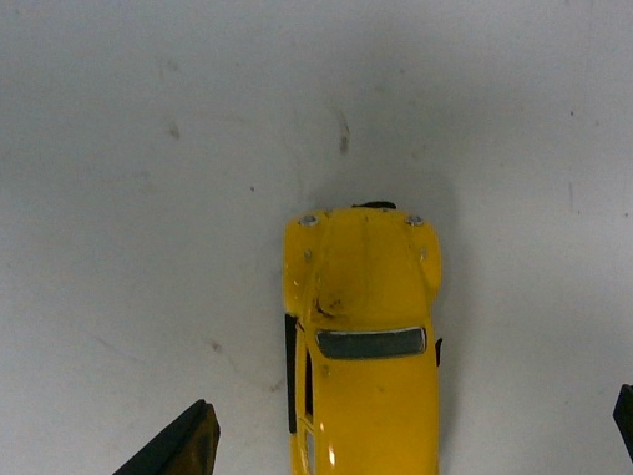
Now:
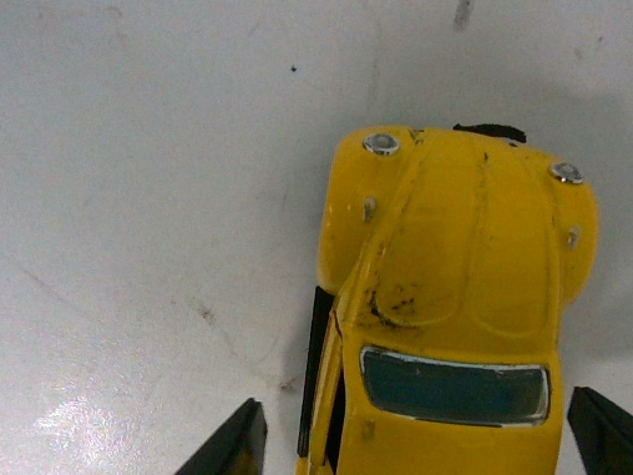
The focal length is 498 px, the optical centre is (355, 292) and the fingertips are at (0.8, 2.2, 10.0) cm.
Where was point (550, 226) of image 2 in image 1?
[408, 249]
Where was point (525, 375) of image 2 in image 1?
[411, 332]
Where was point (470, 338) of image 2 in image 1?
[376, 316]
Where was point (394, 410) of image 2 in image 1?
[339, 358]
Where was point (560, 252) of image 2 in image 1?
[417, 262]
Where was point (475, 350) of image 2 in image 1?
[380, 323]
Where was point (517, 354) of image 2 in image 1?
[405, 322]
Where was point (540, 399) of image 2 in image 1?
[420, 342]
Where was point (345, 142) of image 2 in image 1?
[288, 223]
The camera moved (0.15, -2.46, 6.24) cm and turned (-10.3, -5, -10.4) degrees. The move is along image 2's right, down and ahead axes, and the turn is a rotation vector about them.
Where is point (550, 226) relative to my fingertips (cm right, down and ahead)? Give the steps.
Same point in image 1: (408, 249)
Lens distortion: small
Corrected for the turn = (408, 249) rotated by (10.3, 5, 10.4) degrees = (470, 171)
Shift in x = 470 - 550 = -80 px
Pixels from centre = 470 - 355 = 115 px
Depth = (focal length * move right - pixels from centre * move ahead) / shift = (498 * 0.15 - 115 * 6.24) / (-80) = (74.7 - 717.6) / (-80) = -642.9 / (-80) = 8.0 cm
Right of the camera = (x - centre x) * depth / focal length = (550 - 355) * 8.0 / 498 = 3.1 cm
Down from the camera = (y - centre y) * depth / focal length = (226 - 292) * 8.0 / 498 = -1.1 cm
Offset = (right, down, depth) - fingertips = (3.1, -1.1, 8.0) - (0.8, 2.2, 10.0) = (2.3, -3.3, -2.0) cm
Between the fingers? no
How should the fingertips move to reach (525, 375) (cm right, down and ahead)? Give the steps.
Same point in image 1: (411, 332)
Lens distortion: small
Corrected for the turn = (411, 332) rotated by (10.3, 5, 10.4) degrees = (455, 256)
Shift in y = 256 - 375 = -119 px
Pixels from centre = 256 - 292 = -36 px
Depth = (focal length * move down - pixels from centre * move ahead) / shift = (498 * (-2.46) - (-36) * 6.24) / (-119) = (-1225.08 - (-224.64)) / (-119) = -1000.44 / (-119) = 8.4 cm
Right of the camera = (x - centre x) * depth / focal length = (525 - 355) * 8.4 / 498 = 2.9 cm
Down from the camera = (y - centre y) * depth / focal length = (375 - 292) * 8.4 / 498 = 1.4 cm
Offset = (right, down, depth) - fingertips = (2.9, 1.4, 8.4) - (0.8, 2.2, 10.0) = (2.1, -0.8, -1.6) cm
Between the fingers? maybe
